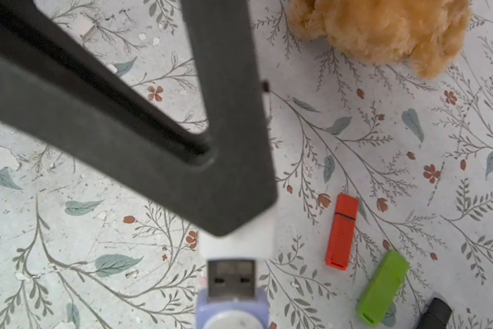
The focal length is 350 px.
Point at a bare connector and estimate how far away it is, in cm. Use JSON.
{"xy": [230, 273], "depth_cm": 8.8}
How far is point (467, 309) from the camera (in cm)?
28.8
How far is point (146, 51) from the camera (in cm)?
29.0
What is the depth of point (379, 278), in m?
0.271
